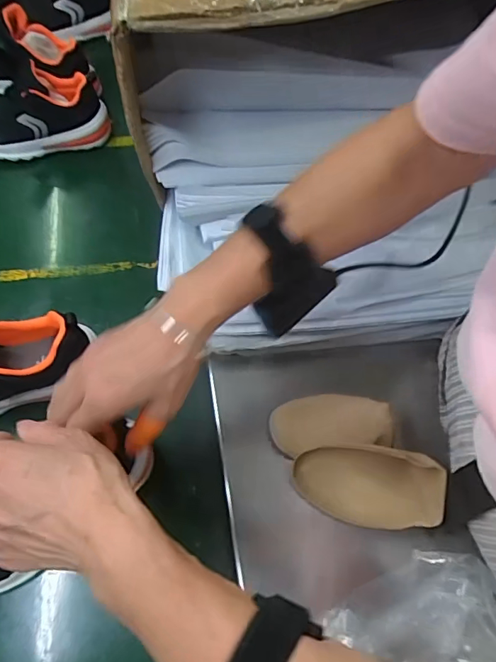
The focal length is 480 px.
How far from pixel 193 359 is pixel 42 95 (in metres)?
0.474

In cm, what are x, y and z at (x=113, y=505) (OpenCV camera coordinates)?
(-6.9, 8.9, 24.4)

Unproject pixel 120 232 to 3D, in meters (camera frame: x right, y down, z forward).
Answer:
(-0.168, -0.130, 0.622)

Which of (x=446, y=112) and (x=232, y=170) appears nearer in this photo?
(x=446, y=112)

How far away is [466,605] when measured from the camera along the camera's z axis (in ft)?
1.330

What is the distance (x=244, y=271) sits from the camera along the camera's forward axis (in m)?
0.317

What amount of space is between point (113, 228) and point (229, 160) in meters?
0.226

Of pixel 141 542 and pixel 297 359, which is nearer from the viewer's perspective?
pixel 141 542

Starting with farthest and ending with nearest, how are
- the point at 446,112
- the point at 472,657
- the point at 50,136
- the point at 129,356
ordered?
the point at 50,136 → the point at 472,657 → the point at 129,356 → the point at 446,112

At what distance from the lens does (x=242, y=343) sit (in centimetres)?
48.6

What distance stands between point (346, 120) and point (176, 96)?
17.5 cm

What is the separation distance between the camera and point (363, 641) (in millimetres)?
378

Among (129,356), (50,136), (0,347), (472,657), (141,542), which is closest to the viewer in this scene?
(141,542)

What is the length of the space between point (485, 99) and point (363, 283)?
0.260 meters

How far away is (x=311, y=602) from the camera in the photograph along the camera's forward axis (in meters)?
0.418

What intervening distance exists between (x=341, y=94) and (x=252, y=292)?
0.256m

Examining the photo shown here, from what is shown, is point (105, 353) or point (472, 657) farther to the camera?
point (472, 657)

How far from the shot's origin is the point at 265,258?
1.034 feet

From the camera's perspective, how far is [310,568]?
0.435 m

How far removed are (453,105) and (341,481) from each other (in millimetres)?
325

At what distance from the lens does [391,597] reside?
42.1 centimetres

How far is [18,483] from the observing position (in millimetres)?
249

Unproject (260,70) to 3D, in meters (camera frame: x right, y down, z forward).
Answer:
(0.011, -0.233, 0.421)
